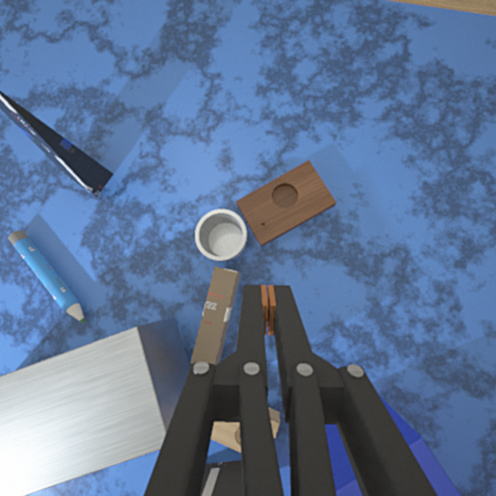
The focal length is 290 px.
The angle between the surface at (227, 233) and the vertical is 90°.
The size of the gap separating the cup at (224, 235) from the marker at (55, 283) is 16.0 cm.
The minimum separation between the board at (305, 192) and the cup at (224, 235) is 0.7 cm.
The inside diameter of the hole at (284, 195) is 2.9 cm.
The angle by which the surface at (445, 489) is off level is 0°.
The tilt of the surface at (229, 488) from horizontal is 90°.
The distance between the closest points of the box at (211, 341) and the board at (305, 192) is 3.8 cm.
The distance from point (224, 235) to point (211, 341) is 11.6 cm.
